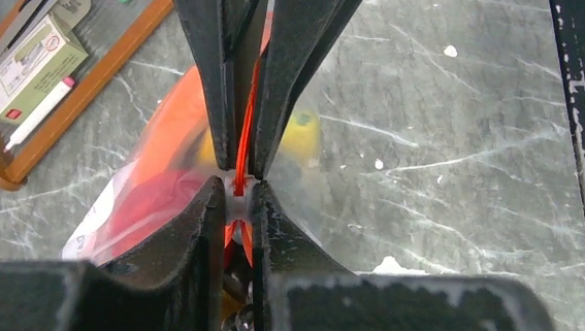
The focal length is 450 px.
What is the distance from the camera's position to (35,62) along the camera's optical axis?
16.88 inches

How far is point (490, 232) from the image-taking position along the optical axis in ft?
1.087

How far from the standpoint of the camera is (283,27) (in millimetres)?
102

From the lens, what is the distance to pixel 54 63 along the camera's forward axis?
1.413ft

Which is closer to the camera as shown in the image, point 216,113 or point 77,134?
point 216,113

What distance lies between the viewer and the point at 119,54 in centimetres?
43.9

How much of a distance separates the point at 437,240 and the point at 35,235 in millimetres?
400

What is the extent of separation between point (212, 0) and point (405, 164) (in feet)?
0.923

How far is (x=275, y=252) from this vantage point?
8.8 cm

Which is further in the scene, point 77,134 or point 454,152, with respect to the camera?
point 77,134

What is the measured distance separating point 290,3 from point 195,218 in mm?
54

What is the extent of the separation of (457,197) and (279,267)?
0.290m

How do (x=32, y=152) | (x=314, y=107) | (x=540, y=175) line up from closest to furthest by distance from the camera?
1. (x=540, y=175)
2. (x=314, y=107)
3. (x=32, y=152)

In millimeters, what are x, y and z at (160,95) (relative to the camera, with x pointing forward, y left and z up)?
(440, 134, 71)

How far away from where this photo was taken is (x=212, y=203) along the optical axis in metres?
0.116

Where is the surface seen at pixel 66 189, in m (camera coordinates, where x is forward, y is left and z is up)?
(0.458, 0.240, -0.025)

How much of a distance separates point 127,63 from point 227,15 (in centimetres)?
39.9

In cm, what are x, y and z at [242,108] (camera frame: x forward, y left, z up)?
(13.1, 1.5, 1.7)

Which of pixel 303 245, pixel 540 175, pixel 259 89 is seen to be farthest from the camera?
pixel 540 175

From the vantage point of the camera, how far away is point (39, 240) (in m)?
0.458

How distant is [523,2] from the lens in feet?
1.144

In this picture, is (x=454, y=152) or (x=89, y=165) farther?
(x=89, y=165)

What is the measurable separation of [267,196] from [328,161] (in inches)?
10.00
